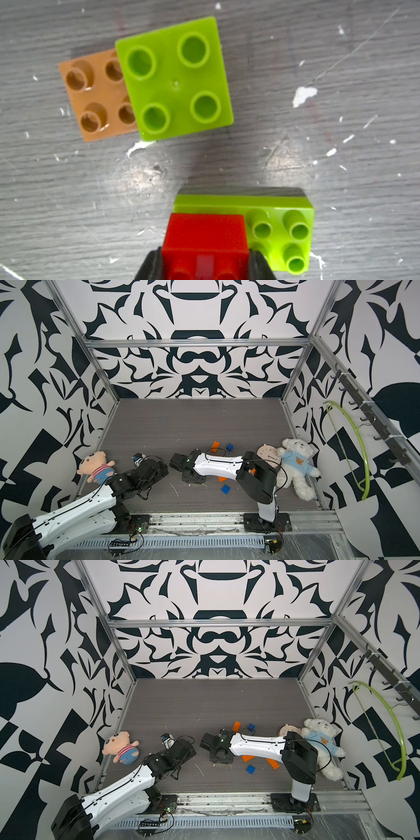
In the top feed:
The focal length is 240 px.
To line up with the lime brick at (283, 225), the gripper must shift right.
You point straight at the brown plate at (91, 101) after moving 4.9 centimeters to the left and 5.2 centimeters up.
In this image, the depth of the brown plate at (91, 101) is roughly 9.7 centimeters.
The lime square at (176, 74) is at a depth of 7.4 centimeters.
The distance from the camera to the red brick at (205, 232) is 9.5 centimeters.
Aligning the TCP with the lime square at (176, 74) requires a shift to the left.
Aligning the claw with the red brick at (205, 232) in the tool frame takes 0.4 centimeters to the left and 1.0 centimeters up.
